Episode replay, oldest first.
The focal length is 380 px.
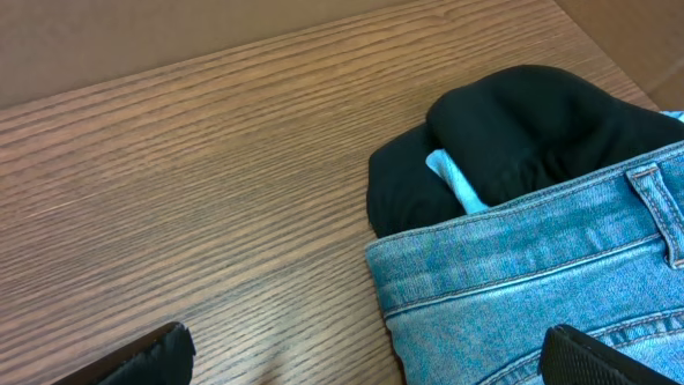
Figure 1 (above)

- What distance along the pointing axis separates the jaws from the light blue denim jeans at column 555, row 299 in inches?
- Approximately 2.8 inches.
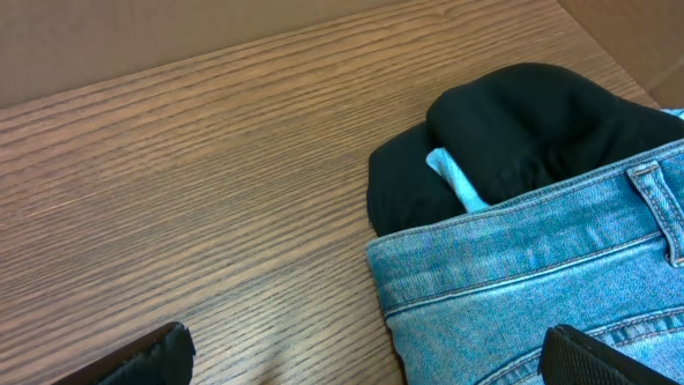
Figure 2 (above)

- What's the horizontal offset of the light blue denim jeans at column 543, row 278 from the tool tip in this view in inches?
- Right 3.3 inches.
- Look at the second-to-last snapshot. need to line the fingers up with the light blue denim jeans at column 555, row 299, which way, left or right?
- Right.
